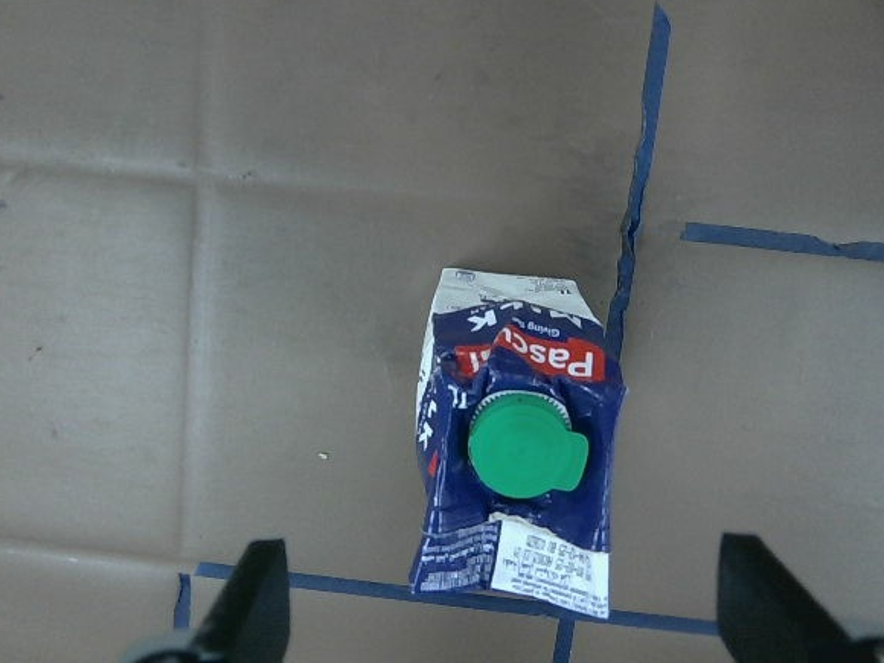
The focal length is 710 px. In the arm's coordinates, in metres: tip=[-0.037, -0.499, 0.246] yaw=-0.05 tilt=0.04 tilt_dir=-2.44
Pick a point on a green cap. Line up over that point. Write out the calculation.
Green cap: at (526, 456)
Going straight down, the gripper lands at: (493, 468)
Error right in the image ≈ 0.010 m
Error up in the image ≈ 0.004 m
Image right, in the arm's axes = (cos(yaw), sin(yaw)) = (cos(-0.05), sin(-0.05)) = (0.999, -0.050)
Image up, in the arm's axes = (-sin(yaw), cos(yaw)) = (0.050, 0.999)
Move = error right × image right + error up × image up = 0.010 × (0.999, -0.050) + 0.004 × (0.050, 0.999) = (0.010, 0.003) m
New position = tip + move = (-0.037, -0.499) + (0.010, 0.003) = (-0.027, -0.496) m
Length of the move = √(0.010² + 0.003²) = 0.010 m
Lined up before the move (within 0.02 m)? 0.010 < 0.02, so yes
